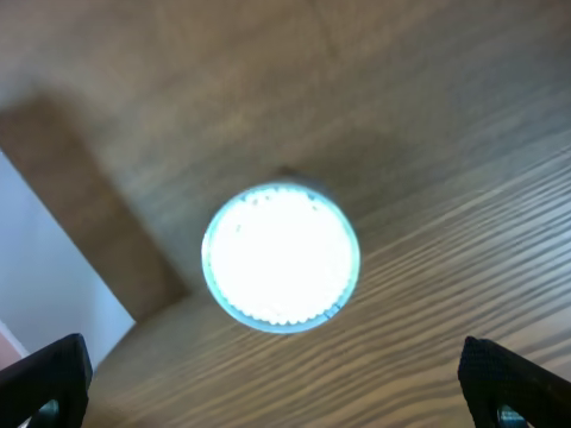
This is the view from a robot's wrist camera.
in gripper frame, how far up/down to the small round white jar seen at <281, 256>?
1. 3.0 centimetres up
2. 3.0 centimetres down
2
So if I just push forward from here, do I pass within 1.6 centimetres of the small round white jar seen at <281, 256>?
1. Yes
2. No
2
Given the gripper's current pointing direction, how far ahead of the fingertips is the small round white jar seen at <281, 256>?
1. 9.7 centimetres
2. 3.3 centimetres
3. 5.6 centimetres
1
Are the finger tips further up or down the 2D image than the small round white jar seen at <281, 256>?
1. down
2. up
1
